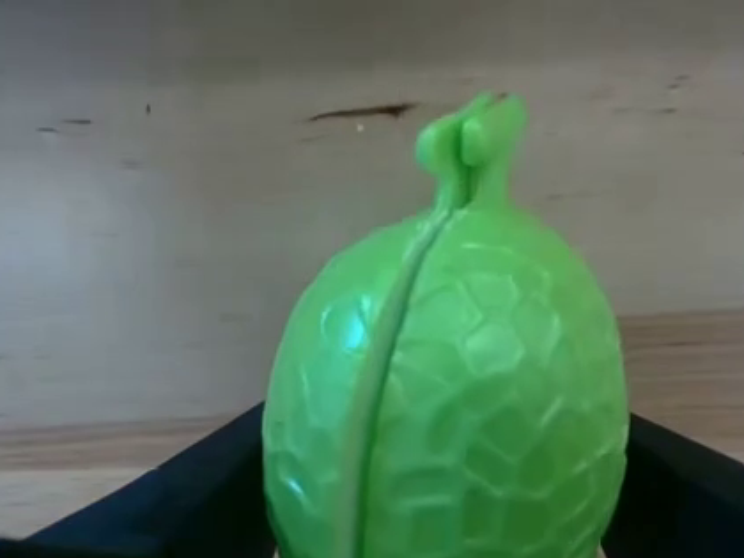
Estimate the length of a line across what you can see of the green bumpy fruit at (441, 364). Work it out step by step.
Real span ≈ 4.8 cm
Opposite edges: (273, 364), (622, 364)
Span in the image = 622 − 273 = 349 px
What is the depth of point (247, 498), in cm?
8.0
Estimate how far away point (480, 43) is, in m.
0.097
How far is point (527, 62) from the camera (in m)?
0.097
